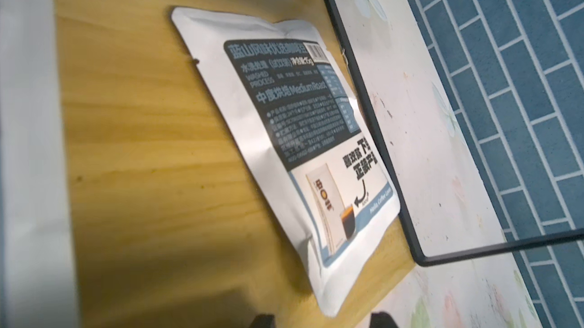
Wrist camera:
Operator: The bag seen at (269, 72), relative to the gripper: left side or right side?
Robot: Left
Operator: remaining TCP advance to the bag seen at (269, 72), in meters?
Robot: 0.061 meters
